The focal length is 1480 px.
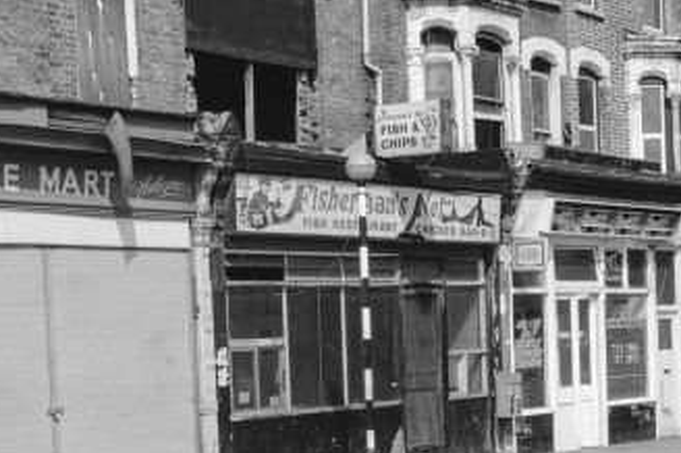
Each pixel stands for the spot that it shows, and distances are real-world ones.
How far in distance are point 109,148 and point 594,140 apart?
1280 centimetres

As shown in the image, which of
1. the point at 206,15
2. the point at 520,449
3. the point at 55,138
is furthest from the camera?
the point at 520,449

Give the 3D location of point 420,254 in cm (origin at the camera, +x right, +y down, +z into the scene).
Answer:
(123, 43, 2273)

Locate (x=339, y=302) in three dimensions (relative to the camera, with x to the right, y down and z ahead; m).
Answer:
(-0.01, 1.07, 21.16)

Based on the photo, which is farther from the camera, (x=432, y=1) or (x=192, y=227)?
(x=432, y=1)

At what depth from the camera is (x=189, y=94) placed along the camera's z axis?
1979 centimetres

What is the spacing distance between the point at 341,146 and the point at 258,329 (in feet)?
11.6

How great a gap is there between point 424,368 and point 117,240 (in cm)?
657

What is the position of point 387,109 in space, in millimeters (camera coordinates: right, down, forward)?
(686, -1723, 21649)

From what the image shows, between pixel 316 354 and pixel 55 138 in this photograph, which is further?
pixel 316 354

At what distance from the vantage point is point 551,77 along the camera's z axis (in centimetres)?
2645

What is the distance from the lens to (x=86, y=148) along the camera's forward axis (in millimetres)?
17243

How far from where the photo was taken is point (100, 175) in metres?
17.7

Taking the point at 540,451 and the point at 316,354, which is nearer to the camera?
the point at 316,354

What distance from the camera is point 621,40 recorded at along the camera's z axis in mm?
28364

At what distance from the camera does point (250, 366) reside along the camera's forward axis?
64.8ft

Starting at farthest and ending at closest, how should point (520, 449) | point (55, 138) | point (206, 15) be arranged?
point (520, 449), point (206, 15), point (55, 138)

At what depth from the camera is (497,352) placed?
950 inches

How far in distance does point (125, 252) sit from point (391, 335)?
17.4 ft

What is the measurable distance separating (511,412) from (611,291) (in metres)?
4.03

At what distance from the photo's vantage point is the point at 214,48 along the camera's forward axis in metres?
20.1

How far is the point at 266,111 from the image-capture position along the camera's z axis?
2126 cm

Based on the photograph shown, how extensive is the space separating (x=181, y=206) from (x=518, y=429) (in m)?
8.22
